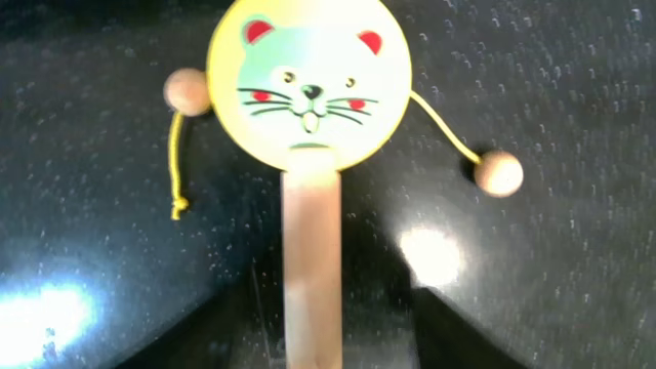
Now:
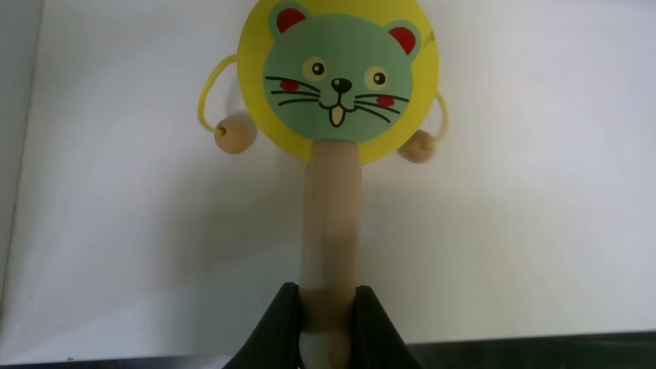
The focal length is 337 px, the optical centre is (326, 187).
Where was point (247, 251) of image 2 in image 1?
out of view
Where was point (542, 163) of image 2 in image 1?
out of view
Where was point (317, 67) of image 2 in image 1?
moved
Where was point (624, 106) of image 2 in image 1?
out of view
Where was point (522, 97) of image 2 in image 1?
out of view
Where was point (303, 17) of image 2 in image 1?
moved
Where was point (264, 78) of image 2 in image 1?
moved
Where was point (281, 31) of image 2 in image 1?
moved
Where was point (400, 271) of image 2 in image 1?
out of view
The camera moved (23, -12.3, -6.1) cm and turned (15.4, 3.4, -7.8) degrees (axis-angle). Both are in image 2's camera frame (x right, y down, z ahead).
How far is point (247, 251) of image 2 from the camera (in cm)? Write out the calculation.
In image 1: out of view, so can't triangulate
Depth ≈ 10.9 cm
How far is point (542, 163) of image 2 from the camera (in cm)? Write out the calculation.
In image 1: out of view, so can't triangulate
Depth ≈ 13.0 cm
